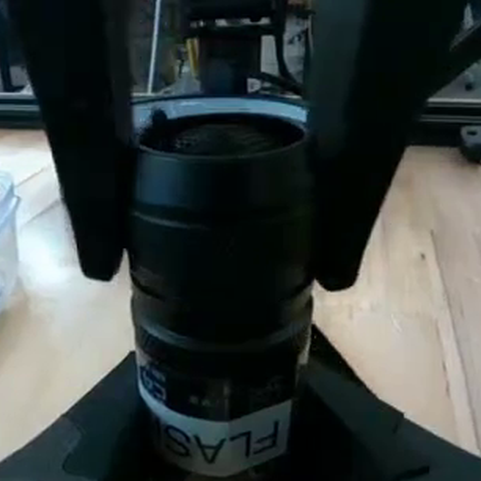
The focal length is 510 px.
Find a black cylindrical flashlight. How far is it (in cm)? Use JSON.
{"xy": [219, 246], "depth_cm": 6.3}
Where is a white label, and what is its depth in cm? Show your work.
Pixel: (212, 447)
Endpoints: (154, 427), (287, 443)
Size in pixels = sqrt((287 - 154)^2 + (443 - 427)^2) = 134 px
Actual size ≈ 2.1 cm
Depth = focal length * actual size / size in pixels = 510 * 2.1 / 134 = 8.0 cm
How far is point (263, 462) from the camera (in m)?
0.080
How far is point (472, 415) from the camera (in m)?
0.163
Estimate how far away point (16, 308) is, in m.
0.232
